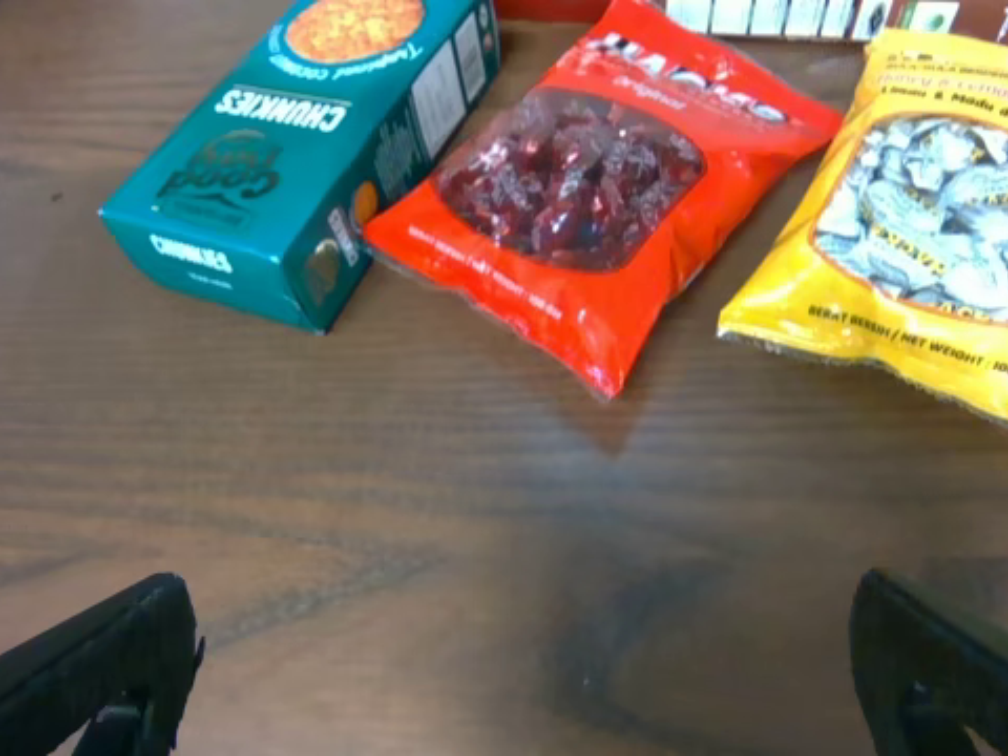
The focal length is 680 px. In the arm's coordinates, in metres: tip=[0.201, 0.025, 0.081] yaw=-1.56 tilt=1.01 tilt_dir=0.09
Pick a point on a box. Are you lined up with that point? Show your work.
Box: at (316, 135)
Going straight down, the gripper lands at: (558, 712)
Gap right in the picture: about -0.075 m
Gap up in the picture: about 0.175 m
Picture right, in the arm's axes = (cos(yaw), sin(yaw)) = (cos(-1.56), sin(-1.56)) = (0.011, -1.000)
Picture up, in the arm's axes = (-sin(yaw), cos(yaw)) = (1.000, 0.011)
Move = gap right * picture right + gap up * picture up = -0.075 * (0.011, -1.000) + 0.175 * (1.000, 0.011) = (0.174, 0.077) m
New position = tip + move = (0.201, 0.025) + (0.174, 0.077) = (0.375, 0.102) m
Distance to move = sqrt(0.174^2 + 0.077^2) = 0.190 m
Lined up (within 0.02 m)? 0.190 >= 0.02, so no
